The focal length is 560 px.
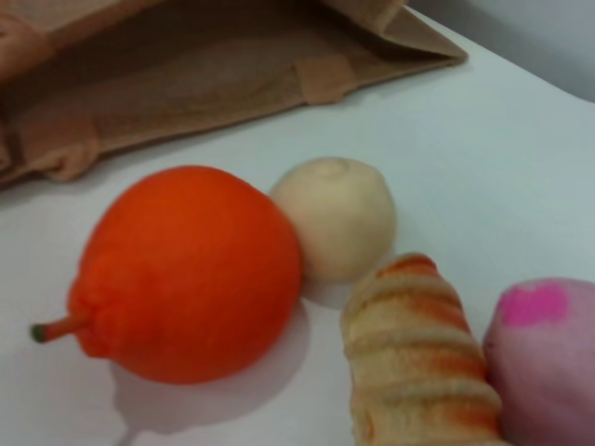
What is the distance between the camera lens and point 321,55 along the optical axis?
363mm

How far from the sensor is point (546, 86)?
0.373 meters

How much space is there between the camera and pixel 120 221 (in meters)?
0.193

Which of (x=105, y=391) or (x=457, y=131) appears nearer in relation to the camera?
(x=105, y=391)

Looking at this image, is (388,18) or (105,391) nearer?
(105,391)

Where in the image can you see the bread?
[418, 357]

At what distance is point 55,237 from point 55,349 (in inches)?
2.38

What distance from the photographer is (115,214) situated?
0.198m

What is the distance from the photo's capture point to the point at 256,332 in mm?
200

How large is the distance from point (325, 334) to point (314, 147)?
12.0 centimetres

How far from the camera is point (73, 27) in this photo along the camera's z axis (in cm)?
27.2

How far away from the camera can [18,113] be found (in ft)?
0.972

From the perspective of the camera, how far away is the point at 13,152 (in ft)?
0.915

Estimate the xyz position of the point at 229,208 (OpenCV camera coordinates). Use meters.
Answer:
(-0.027, -0.006, 0.200)

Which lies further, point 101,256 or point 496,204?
point 496,204

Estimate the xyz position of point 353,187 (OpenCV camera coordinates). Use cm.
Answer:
(2.1, -1.5, 23.2)

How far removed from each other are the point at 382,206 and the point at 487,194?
9.4cm

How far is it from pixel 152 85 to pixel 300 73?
89mm
